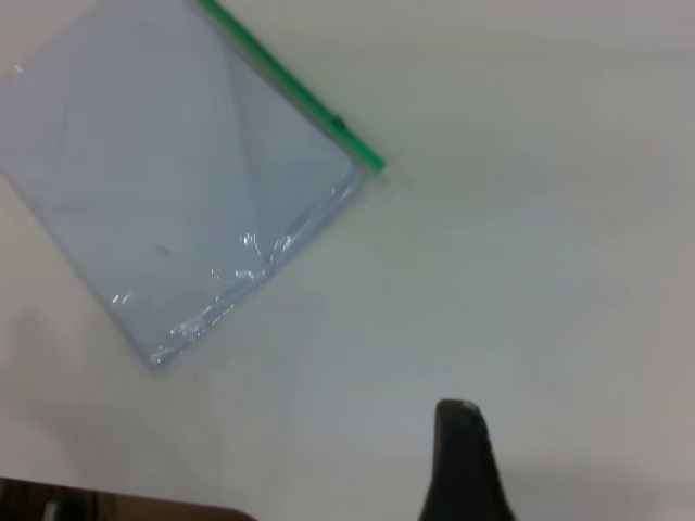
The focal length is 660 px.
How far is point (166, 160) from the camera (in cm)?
54.4
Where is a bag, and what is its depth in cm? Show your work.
Position in the image: (173, 183)
Opposite edges: (59, 242), (277, 62)
Size in the image = √((277 − 59)² + (242 − 62)²) = 283 px
Actual size ≈ 23.1 cm
Depth = focal length × actual size ÷ size in the image = 660 × 23.1 ÷ 283 = 53.9 cm
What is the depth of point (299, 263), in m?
0.502
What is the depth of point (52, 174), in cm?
55.7
